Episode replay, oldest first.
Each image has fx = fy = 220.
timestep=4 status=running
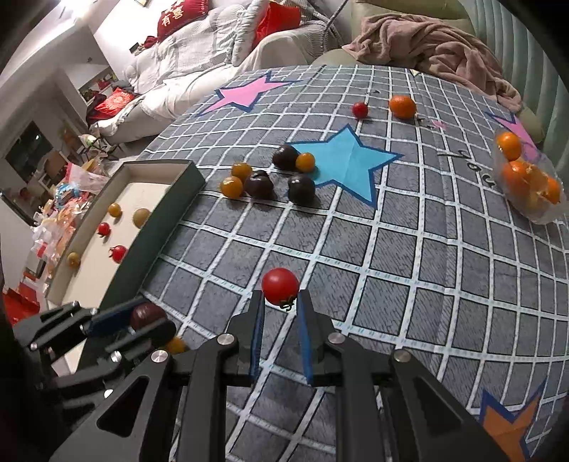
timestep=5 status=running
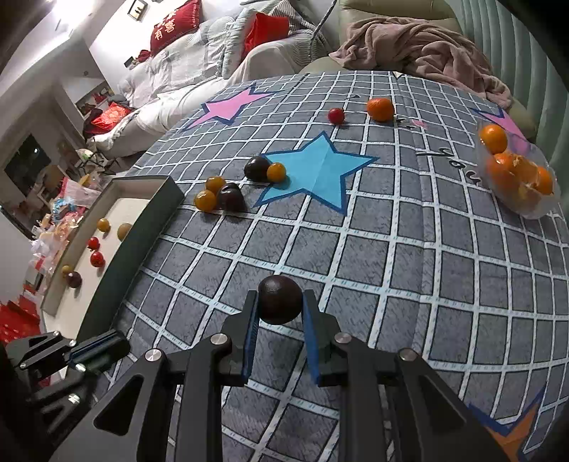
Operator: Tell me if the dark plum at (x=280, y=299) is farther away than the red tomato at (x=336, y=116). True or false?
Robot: false
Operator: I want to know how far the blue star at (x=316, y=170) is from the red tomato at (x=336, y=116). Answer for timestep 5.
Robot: About 102 millimetres apart.
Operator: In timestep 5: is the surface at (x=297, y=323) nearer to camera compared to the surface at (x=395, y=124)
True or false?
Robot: true
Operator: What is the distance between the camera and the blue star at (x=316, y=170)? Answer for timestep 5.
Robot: Around 209 millimetres.
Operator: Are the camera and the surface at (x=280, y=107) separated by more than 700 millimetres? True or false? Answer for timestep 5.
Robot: false
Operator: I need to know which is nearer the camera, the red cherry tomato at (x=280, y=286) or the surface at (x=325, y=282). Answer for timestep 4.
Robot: Should be the red cherry tomato at (x=280, y=286).
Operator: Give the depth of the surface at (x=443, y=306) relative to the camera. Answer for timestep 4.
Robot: Roughly 118 millimetres from the viewpoint.
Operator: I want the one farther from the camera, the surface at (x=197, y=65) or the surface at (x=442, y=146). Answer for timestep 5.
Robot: The surface at (x=197, y=65) is further.
